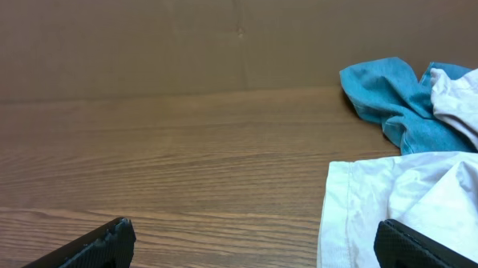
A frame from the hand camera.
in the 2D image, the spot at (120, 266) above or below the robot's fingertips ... Below.
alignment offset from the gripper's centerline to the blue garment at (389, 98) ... Right by 0.225 m and down by 0.049 m.
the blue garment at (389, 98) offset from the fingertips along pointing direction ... 0.353 m.
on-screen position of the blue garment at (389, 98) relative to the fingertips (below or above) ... Above.
